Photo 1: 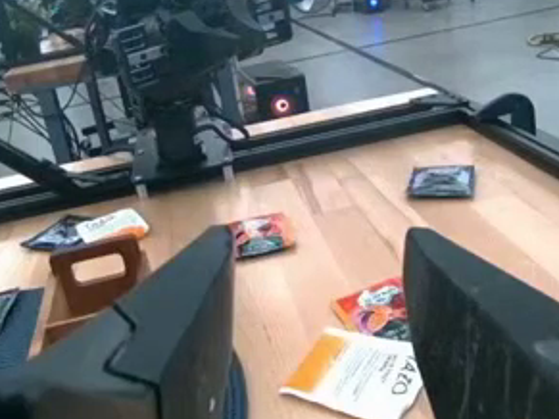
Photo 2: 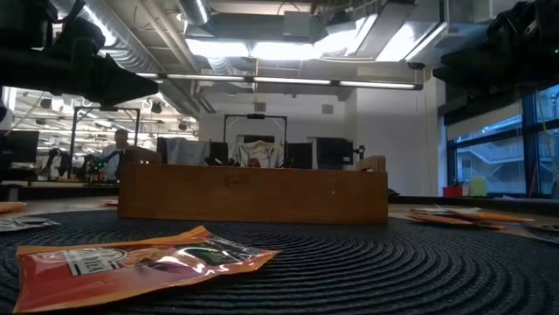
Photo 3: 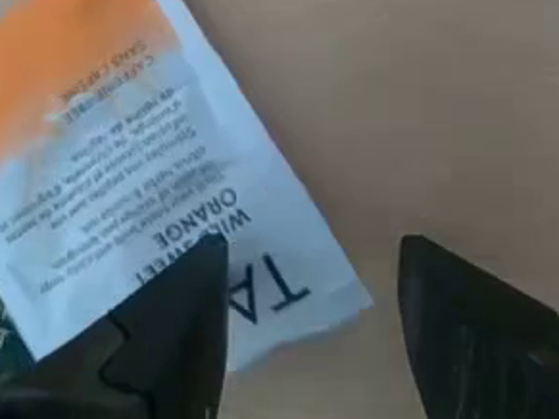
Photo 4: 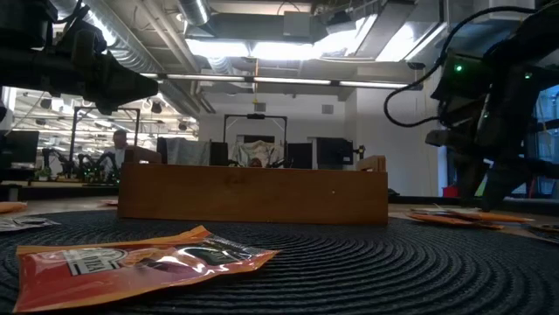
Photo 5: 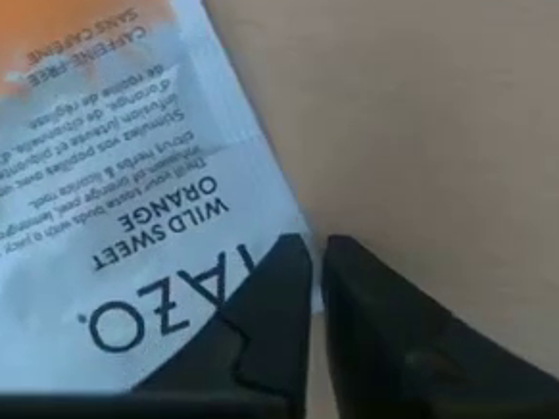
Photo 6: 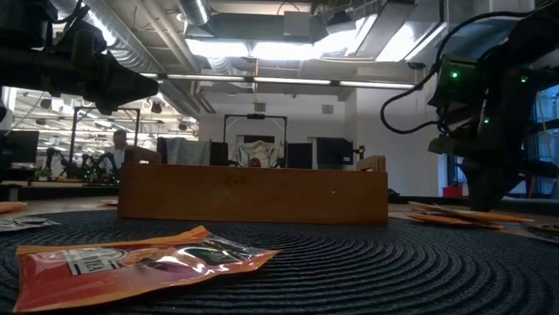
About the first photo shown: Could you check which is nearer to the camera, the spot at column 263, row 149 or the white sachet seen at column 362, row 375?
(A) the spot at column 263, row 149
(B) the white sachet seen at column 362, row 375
(B) the white sachet seen at column 362, row 375
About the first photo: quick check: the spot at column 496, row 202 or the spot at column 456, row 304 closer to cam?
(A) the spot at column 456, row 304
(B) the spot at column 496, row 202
(A) the spot at column 456, row 304
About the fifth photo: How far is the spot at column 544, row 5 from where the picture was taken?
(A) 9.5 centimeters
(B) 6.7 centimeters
(A) 9.5 centimeters
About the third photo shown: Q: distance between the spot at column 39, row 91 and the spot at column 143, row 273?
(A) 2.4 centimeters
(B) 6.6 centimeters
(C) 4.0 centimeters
(C) 4.0 centimeters
